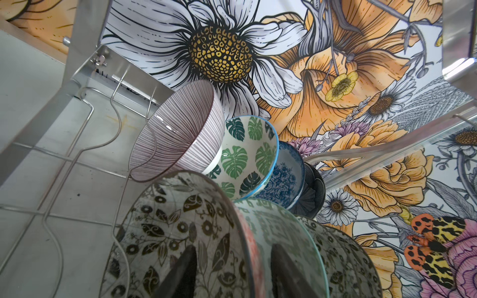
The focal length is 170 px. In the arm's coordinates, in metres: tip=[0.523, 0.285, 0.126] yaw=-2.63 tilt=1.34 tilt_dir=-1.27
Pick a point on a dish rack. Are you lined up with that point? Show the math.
Dish rack: pixel (63, 162)
Going straight down, the gripper lands at: (149, 287)
Error right in the picture: about -0.111 m
Error up in the picture: about 0.080 m
Picture right, in the arm's axes = (cos(yaw), sin(yaw)) = (cos(-2.63), sin(-2.63)) = (-0.872, -0.490)
Picture up, in the arm's axes = (-sin(yaw), cos(yaw)) = (0.490, -0.872)
Move = error right * picture right + error up * picture up = -0.111 * (-0.872, -0.490) + 0.080 * (0.490, -0.872) = (0.136, -0.015) m
Goal = tip + move = (0.523, 0.285) + (0.136, -0.015) = (0.659, 0.270) m
Length of the move = sqrt(0.136^2 + (-0.015)^2) = 0.137 m
Lined up (within 0.02 m)? 0.137 >= 0.02, so no
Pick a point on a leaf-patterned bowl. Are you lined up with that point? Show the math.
Leaf-patterned bowl: pixel (241, 174)
Going straight down, the gripper lands at: (149, 287)
Error right in the picture: about 0.066 m
Error up in the picture: about 0.126 m
Picture right, in the arm's axes = (cos(yaw), sin(yaw)) = (cos(-2.63), sin(-2.63)) = (-0.872, -0.490)
Picture up, in the arm's axes = (-sin(yaw), cos(yaw)) = (0.490, -0.872)
Move = error right * picture right + error up * picture up = 0.066 * (-0.872, -0.490) + 0.126 * (0.490, -0.872) = (0.004, -0.142) m
Goal = tip + move = (0.523, 0.285) + (0.004, -0.142) = (0.527, 0.143) m
Length of the move = sqrt(0.004^2 + (-0.142)^2) = 0.142 m
Lined up (within 0.02 m)? 0.142 >= 0.02, so no
